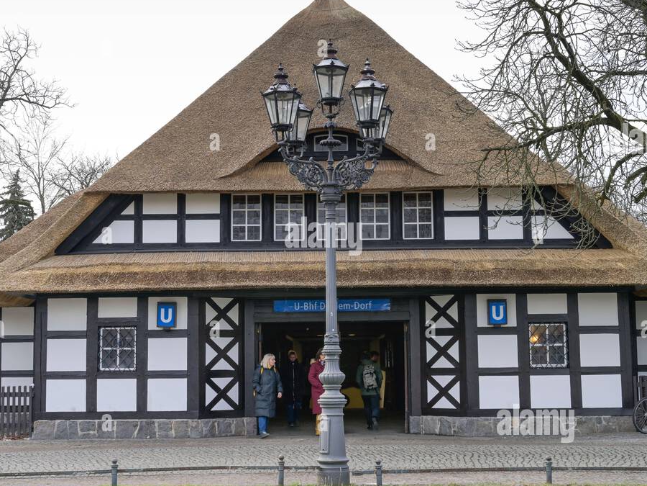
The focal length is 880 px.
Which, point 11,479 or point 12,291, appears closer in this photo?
point 11,479

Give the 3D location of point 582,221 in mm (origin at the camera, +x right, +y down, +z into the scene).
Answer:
(5400, -448, 18272)

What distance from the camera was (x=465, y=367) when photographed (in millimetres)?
18910

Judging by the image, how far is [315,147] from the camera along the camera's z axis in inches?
811

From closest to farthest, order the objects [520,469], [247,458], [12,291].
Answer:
[520,469] < [247,458] < [12,291]

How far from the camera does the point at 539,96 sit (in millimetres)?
15021

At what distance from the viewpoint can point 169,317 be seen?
62.4 feet

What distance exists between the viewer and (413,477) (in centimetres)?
1222

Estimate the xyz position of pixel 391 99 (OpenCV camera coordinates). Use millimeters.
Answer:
(1674, -3539, 21698)

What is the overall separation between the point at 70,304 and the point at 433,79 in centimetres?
1062

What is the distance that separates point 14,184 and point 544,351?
2762 cm

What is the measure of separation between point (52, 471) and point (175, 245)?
26.2 ft

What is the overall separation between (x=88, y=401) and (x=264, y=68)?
31.4 feet

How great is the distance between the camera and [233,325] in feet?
63.4

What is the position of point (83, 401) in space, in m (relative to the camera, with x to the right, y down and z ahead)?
(-5.23, 3.44, 18.97)

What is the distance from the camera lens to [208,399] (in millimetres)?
18982

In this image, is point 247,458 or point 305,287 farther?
point 305,287

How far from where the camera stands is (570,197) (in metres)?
17.9

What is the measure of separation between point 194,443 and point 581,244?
29.5ft

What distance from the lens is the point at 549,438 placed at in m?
18.0

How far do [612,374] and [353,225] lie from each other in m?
6.55

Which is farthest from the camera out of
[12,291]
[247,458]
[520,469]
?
[12,291]
